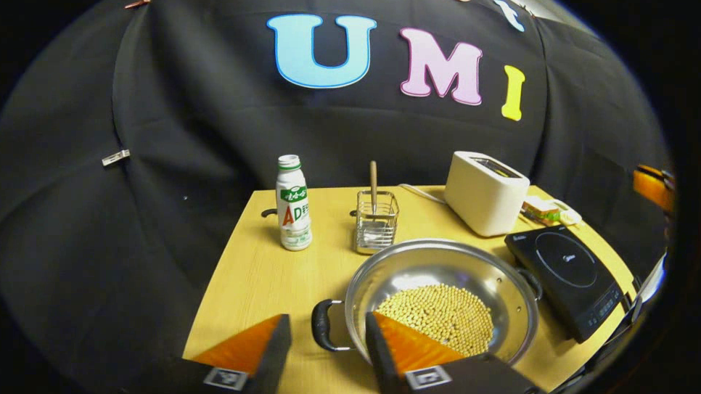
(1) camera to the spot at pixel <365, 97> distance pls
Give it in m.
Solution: 0.684
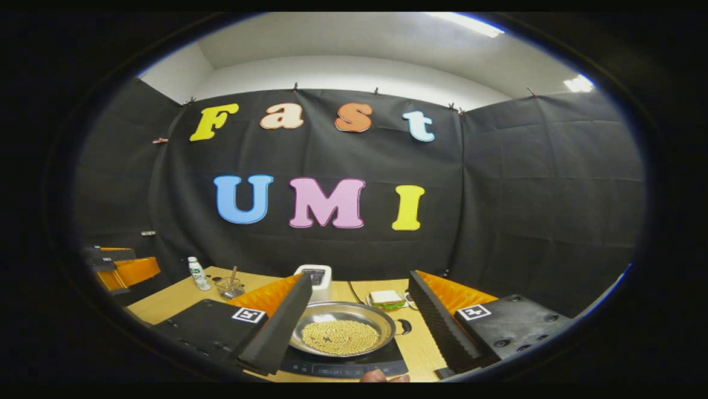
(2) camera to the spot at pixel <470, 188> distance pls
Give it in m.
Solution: 0.920
